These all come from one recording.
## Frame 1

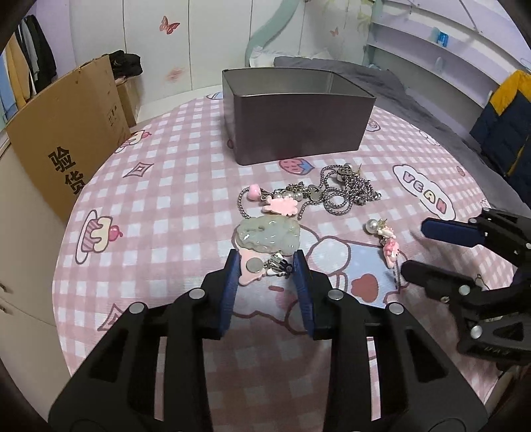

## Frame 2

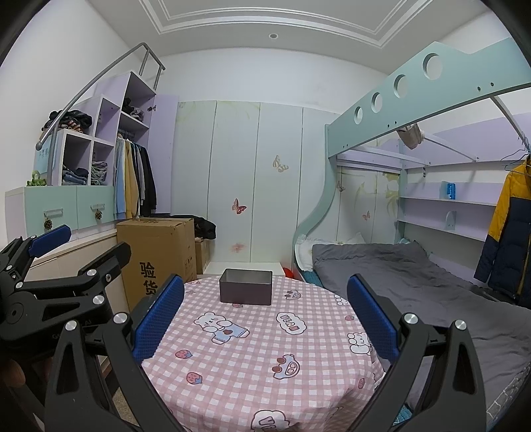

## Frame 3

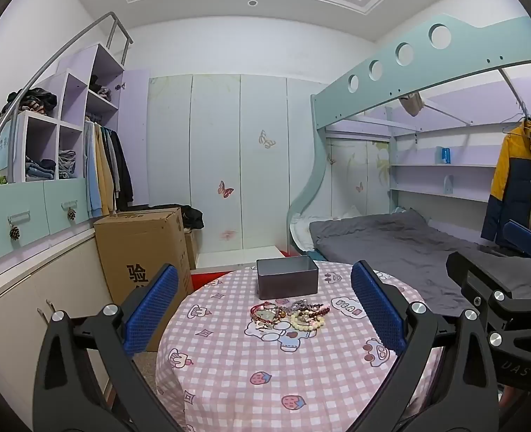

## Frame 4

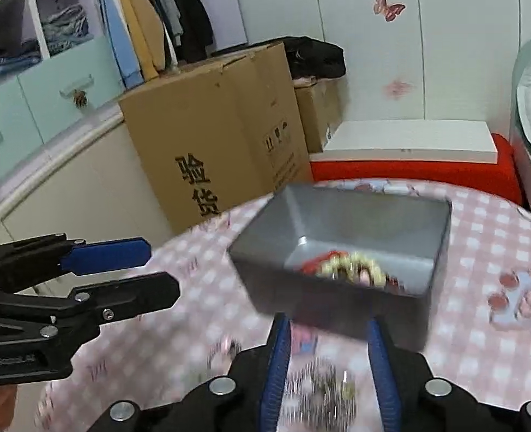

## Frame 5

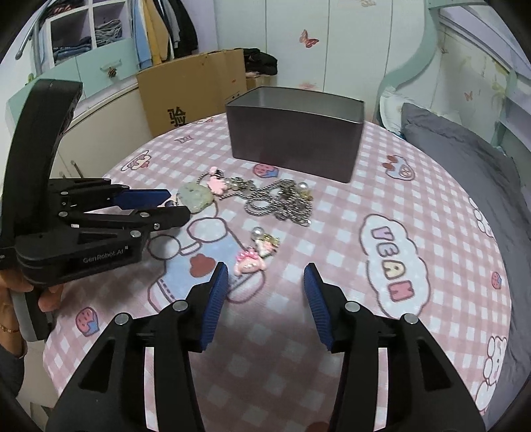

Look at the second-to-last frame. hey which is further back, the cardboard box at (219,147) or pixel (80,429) The cardboard box at (219,147).
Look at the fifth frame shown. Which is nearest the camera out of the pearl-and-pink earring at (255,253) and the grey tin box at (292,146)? The pearl-and-pink earring.
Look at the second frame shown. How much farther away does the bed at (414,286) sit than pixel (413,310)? 0.225 m.
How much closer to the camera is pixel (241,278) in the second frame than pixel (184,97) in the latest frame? 0.111 m.
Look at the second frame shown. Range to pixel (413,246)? 1.479 m.
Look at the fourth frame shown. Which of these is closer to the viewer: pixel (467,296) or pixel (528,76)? Pixel (467,296).
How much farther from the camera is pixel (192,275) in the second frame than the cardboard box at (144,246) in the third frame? 0.352 m.
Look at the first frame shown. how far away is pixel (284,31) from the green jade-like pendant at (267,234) 1.518 m.
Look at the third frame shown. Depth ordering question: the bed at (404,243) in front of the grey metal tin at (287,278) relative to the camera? No.
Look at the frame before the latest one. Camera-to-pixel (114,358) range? 0.268 m.
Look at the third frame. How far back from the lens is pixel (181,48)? 1.355 m.
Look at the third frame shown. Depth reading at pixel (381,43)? 1.611 m.
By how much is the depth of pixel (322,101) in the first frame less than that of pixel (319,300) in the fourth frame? 0.057 m.
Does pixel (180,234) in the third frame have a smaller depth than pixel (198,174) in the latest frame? No.
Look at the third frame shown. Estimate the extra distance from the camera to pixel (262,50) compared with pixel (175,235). 0.510 m.
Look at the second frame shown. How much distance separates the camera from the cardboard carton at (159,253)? 1.031 m.
